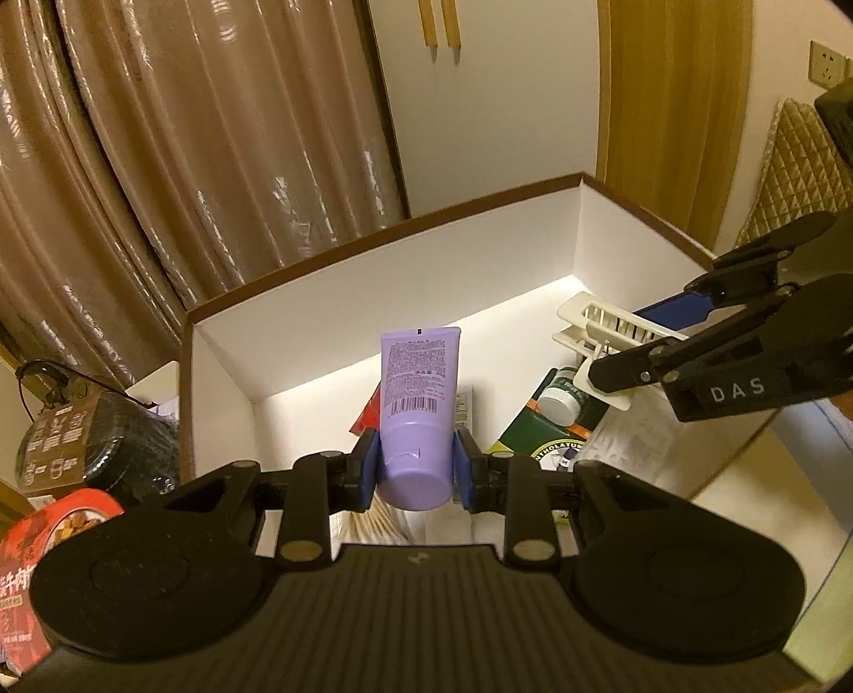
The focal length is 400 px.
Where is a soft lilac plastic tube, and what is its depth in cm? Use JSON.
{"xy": [419, 359], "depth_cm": 17.9}
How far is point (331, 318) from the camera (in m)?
0.303
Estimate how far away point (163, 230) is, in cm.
96.4
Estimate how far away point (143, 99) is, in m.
0.733
